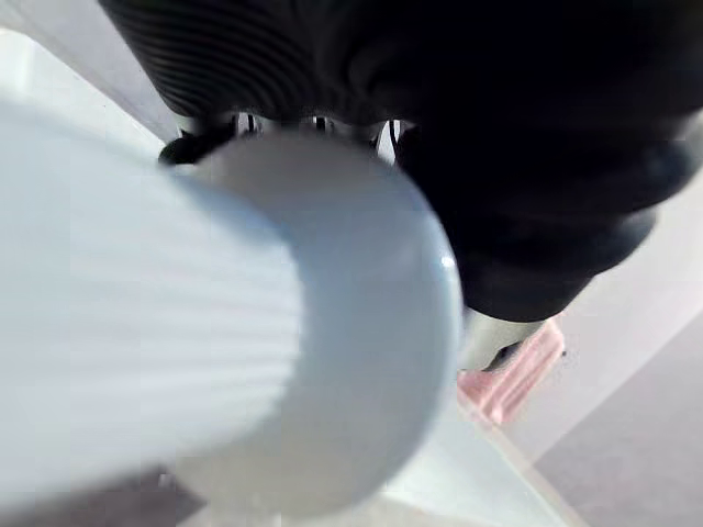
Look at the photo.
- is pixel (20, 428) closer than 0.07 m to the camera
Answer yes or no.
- Yes
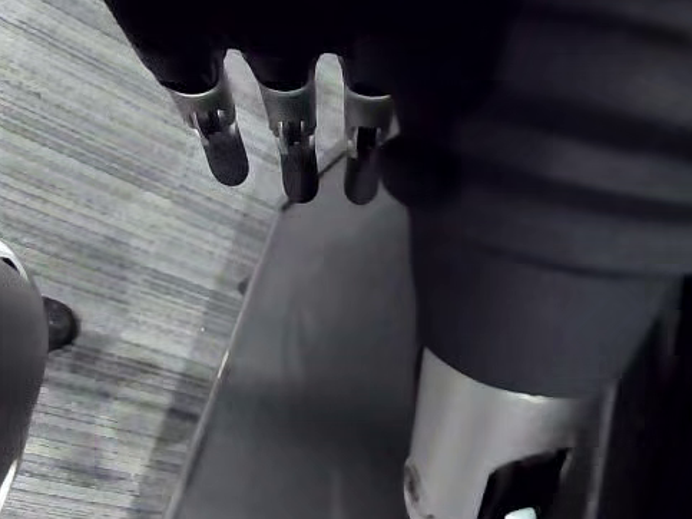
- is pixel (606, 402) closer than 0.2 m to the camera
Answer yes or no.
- Yes
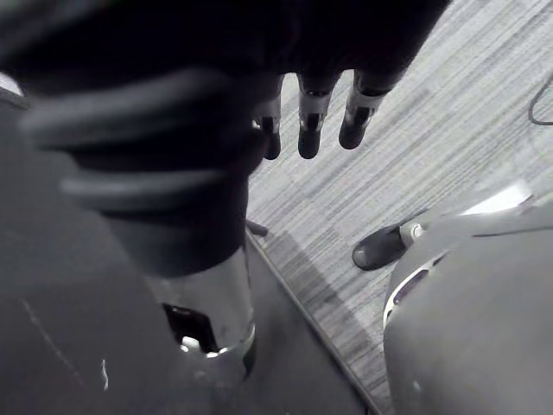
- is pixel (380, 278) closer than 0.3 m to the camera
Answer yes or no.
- No
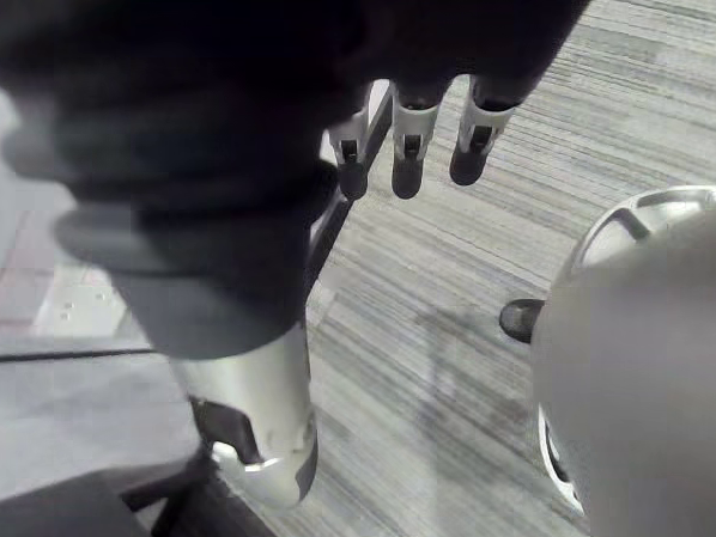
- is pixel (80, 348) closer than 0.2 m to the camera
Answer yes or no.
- No
